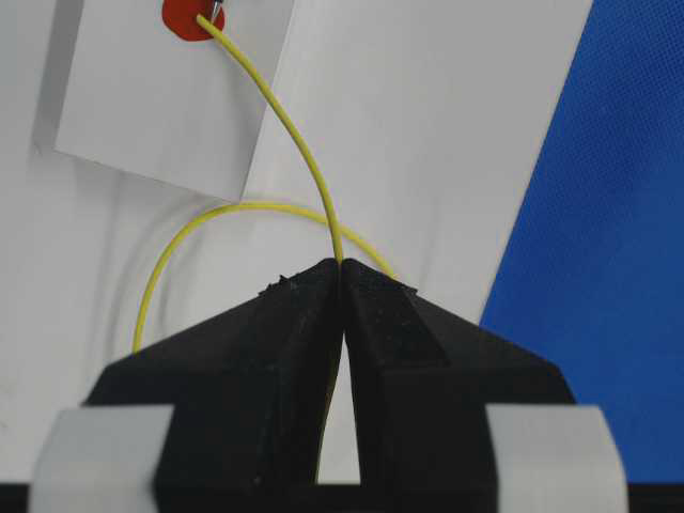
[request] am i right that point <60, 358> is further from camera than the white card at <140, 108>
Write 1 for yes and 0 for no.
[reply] 1
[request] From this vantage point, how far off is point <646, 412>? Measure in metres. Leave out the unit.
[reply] 0.26
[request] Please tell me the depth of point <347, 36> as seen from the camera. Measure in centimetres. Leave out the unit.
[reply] 21
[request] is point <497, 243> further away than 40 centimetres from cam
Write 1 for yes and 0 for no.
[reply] 0
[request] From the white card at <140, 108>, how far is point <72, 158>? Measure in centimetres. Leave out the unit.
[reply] 4
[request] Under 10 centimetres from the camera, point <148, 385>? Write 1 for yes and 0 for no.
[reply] 1
